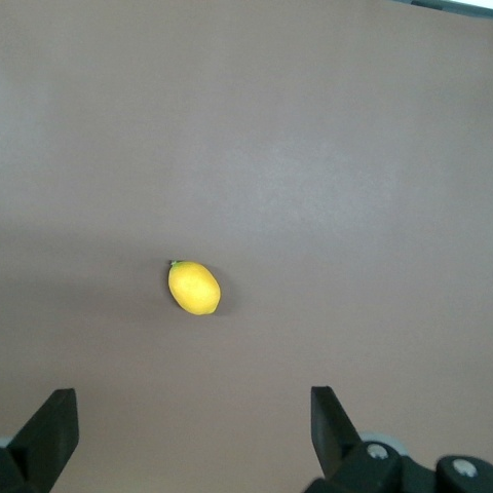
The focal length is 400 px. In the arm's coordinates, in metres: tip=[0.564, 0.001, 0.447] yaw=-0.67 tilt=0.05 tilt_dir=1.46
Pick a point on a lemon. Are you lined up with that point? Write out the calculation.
Lemon: at (194, 288)
Going straight down, the gripper lands at: (218, 265)
Error right in the picture: about -0.032 m
Error up in the picture: about -0.025 m
Picture right, in the arm's axes = (cos(yaw), sin(yaw)) = (cos(-0.67), sin(-0.67)) = (0.784, -0.621)
Picture up, in the arm's axes = (-sin(yaw), cos(yaw)) = (0.621, 0.784)
Move = error right * picture right + error up * picture up = -0.032 * (0.784, -0.621) + (-0.025) * (0.621, 0.784) = (-0.041, 0.000) m
New position = tip + move = (0.564, 0.001) + (-0.041, 0.000) = (0.523, 0.001) m
Distance to move = sqrt((-0.041)^2 + 0.000^2) = 0.041 m
Lined up (within 0.02 m)? 0.041 >= 0.02, so no
